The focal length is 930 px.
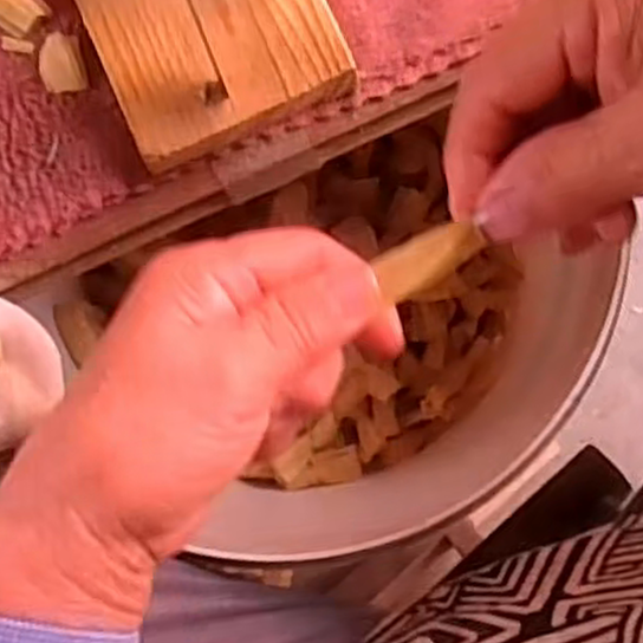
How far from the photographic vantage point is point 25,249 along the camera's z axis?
0.37 m

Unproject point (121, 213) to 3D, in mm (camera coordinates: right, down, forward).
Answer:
(-82, -44, 376)

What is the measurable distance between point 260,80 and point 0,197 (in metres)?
0.12

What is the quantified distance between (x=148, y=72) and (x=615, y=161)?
197mm

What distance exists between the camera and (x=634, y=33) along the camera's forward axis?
22.6 cm

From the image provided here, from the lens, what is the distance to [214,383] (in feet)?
0.80

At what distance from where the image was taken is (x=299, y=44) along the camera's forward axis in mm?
357

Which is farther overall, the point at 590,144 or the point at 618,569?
the point at 618,569

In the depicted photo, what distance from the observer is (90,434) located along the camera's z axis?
0.24m

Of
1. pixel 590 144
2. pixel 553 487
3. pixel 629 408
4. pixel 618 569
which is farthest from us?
pixel 629 408

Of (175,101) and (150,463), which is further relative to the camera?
(175,101)

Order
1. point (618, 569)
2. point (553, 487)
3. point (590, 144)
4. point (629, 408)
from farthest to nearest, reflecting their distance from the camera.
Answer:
1. point (629, 408)
2. point (553, 487)
3. point (618, 569)
4. point (590, 144)

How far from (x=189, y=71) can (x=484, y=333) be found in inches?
10.84

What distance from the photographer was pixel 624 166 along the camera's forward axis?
0.23m

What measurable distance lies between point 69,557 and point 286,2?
0.737 ft

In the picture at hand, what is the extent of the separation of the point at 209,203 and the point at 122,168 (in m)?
0.04

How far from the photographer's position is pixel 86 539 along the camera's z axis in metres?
0.24

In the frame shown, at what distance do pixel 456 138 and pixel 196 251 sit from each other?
0.08 meters

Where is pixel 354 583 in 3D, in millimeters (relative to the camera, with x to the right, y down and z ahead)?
(23, 183, 658)

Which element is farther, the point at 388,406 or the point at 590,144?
the point at 388,406

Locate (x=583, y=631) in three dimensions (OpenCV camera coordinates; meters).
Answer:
(0.088, 0.105, 0.318)

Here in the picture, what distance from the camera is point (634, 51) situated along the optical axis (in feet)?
0.75

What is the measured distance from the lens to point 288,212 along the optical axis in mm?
537
